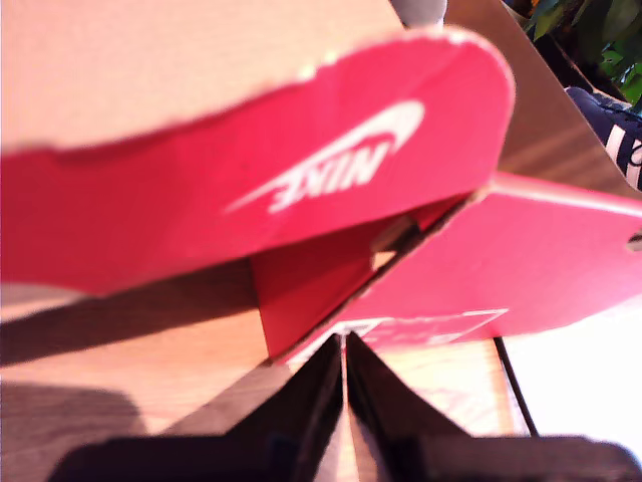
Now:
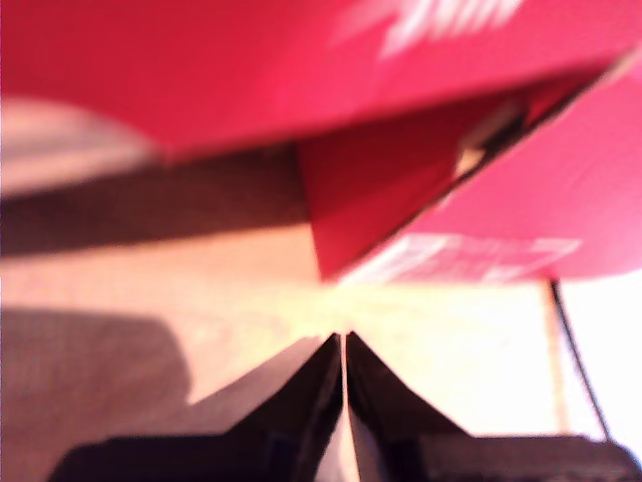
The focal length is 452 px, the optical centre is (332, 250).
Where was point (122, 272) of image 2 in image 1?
[75, 374]
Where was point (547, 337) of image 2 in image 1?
[495, 394]
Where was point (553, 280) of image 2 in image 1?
[496, 337]
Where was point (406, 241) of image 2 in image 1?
[341, 325]
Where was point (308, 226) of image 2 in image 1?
[256, 311]
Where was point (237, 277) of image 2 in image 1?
[187, 367]
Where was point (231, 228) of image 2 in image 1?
[181, 320]
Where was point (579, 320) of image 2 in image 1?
[526, 374]
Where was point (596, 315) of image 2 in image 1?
[543, 367]
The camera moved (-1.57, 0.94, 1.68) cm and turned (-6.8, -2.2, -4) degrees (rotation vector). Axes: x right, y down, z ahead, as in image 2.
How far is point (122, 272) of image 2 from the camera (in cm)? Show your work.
In image 1: (75, 374)
Lens distortion: small
Without the rotation = (75, 374) rotated by (6.8, 2.2, 4) degrees = (97, 299)
Shift in y = 299 - 272 = 27 px
Pixels from centre = 299 - 250 = 49 px
Depth = (focal length * move down - pixels from centre * move ahead) / shift = (452 * 0.94 - 49 * 1.68) / 27 = (424.88 - 82.32) / 27 = 342.56 / 27 = 12.7 cm
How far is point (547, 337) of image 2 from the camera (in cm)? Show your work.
In image 1: (495, 394)
Lens distortion: small
Without the rotation = (495, 394) rotated by (6.8, 2.2, 4) degrees = (501, 350)
Shift in x = 501 - 547 = -46 px
Pixels from centre = 501 - 332 = 169 px
Depth = (focal length * move right - pixels from centre * move ahead) / shift = (452 * (-1.57) - 169 * 1.68) / (-46) = (-709.64 - 283.92) / (-46) = -993.56 / (-46) = 21.6 cm
